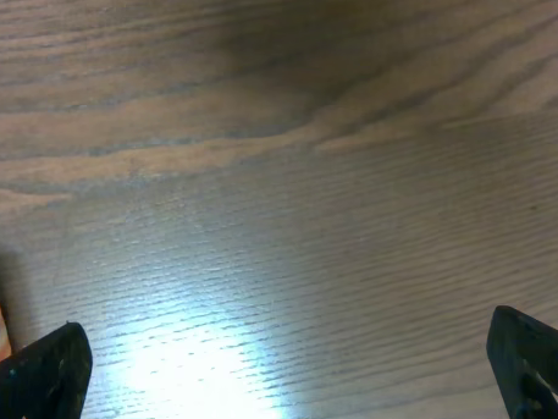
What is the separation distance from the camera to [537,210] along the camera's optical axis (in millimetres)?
243

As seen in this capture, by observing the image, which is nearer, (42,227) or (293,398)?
(42,227)

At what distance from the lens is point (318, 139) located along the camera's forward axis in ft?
0.745

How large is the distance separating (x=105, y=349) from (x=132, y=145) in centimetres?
11.9

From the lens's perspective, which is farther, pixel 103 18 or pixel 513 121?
pixel 513 121

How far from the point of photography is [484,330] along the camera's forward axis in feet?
0.812

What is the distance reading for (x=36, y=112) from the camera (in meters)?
0.213

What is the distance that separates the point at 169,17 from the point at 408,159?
15.7cm

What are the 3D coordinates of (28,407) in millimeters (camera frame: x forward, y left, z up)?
(75, 48, -38)

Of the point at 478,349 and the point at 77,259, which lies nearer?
the point at 77,259

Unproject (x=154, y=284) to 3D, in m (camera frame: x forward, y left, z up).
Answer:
(0.227, 0.071, -0.043)

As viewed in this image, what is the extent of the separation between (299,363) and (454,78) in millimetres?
192

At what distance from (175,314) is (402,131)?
0.557ft

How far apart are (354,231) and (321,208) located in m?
0.024

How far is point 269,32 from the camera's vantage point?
21.9 centimetres

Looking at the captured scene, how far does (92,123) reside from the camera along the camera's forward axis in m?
0.216

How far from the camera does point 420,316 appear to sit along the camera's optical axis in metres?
0.243

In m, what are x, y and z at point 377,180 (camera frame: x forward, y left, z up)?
(0.232, -0.058, 0.017)

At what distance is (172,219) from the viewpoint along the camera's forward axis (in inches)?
8.85

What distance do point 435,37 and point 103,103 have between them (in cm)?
19.2

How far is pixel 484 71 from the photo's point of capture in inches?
9.11
